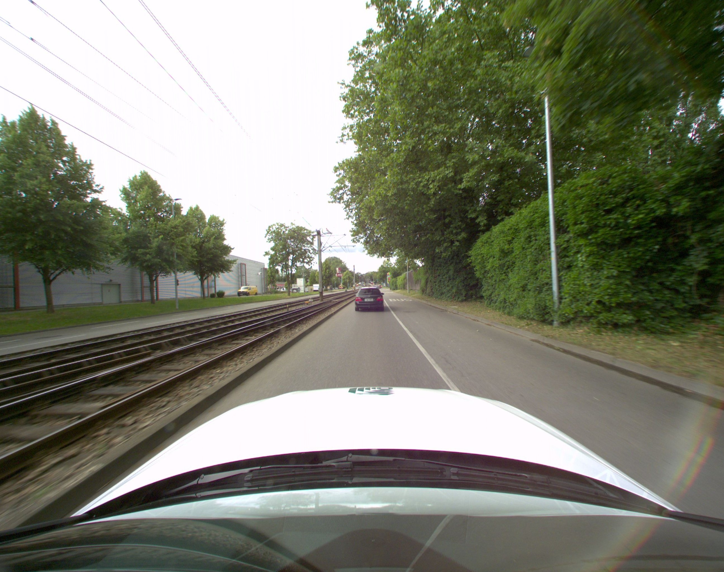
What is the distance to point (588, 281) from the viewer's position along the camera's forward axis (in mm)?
6823

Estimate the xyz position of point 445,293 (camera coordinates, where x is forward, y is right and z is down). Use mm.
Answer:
(20686, 6000, 712)

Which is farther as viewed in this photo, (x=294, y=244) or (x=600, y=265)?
(x=294, y=244)

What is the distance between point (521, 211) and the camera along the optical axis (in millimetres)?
10024

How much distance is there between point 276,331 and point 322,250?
2154 cm

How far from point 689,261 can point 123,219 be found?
36880 millimetres

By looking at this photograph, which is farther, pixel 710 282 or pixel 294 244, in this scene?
pixel 294 244

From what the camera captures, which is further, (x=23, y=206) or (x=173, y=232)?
(x=173, y=232)

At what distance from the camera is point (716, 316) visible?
214 inches

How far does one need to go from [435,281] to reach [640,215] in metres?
17.3

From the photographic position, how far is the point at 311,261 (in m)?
54.2

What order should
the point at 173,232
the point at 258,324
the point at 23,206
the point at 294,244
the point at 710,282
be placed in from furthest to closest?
the point at 294,244
the point at 173,232
the point at 23,206
the point at 258,324
the point at 710,282

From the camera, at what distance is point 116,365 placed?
5.53 meters

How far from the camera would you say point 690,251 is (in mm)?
5817

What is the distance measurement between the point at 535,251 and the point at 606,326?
3.15m

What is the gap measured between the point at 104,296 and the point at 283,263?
85.7 ft

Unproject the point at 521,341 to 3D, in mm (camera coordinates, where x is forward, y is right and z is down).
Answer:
(7143, 4078, 1484)

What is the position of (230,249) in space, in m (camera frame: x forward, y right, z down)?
(37.61, -19.03, -4.74)

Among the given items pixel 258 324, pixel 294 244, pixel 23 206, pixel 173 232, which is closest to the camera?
pixel 258 324

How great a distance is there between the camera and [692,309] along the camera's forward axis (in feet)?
21.1

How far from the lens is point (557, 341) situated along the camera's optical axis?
255 inches

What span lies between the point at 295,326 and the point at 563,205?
9.80 m

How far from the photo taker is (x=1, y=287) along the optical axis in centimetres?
2094
